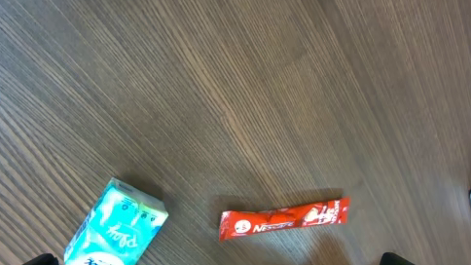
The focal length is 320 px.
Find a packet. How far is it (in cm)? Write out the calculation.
Pixel: (126, 216)
Edges: (88, 215), (143, 252)
Size in pixels = √((143 - 88)² + (252 - 215)²) = 66 px
Actual size ≈ 5.2 cm
Depth = focal length × actual size / size in pixels = 320 × 5.2 / 66 = 25.2 cm
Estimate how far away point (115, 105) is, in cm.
24.2
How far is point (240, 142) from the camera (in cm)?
28.9
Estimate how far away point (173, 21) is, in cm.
23.7
